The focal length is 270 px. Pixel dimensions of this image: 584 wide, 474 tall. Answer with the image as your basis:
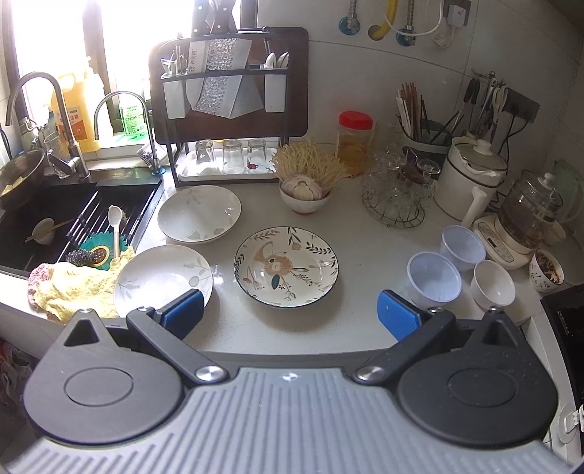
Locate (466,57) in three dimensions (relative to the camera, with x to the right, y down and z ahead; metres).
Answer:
(0.534, -0.521, 0.579)

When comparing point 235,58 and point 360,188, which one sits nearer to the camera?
point 235,58

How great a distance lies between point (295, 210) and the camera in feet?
1.970

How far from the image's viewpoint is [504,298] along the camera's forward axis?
17.30 inches

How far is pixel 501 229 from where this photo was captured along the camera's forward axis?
0.562 metres

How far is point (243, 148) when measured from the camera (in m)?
0.709

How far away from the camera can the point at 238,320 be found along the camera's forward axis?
0.430m

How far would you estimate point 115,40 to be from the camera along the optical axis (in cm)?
60.4

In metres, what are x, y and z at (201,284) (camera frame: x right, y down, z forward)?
(-0.157, 0.098, 0.459)

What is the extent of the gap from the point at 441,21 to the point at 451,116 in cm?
32.2

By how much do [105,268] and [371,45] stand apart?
2.942 feet

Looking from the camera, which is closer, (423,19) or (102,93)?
(423,19)

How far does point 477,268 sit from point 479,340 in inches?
21.11

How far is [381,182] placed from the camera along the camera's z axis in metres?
0.592

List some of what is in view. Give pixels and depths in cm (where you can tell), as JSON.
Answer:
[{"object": "desk", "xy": [365, 233], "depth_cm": 59.7}, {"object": "kettle", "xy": [471, 179], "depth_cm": 57.0}, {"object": "yellow cloth", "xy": [73, 288], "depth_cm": 40.7}, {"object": "dish rack", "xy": [226, 109], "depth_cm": 57.2}, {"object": "sink", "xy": [73, 215]}]

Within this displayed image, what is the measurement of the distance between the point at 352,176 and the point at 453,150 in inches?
11.72

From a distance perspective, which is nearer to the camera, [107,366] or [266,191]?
[107,366]

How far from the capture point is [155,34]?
608 mm
